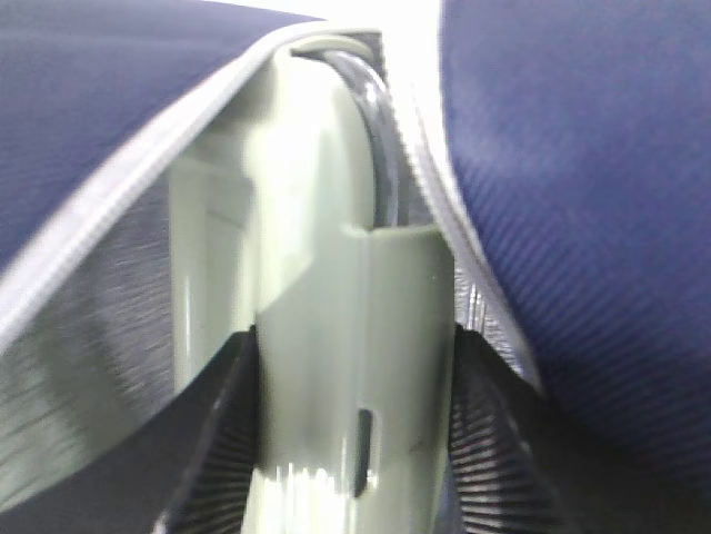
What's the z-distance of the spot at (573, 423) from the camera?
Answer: 8.0 centimeters
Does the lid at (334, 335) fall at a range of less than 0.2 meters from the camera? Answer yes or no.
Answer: yes
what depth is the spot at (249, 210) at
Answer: 11.0 centimeters
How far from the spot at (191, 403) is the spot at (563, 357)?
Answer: 5.7 centimeters
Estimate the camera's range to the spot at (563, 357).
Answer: 8.1 centimeters
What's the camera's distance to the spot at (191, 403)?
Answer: 8.6 centimeters
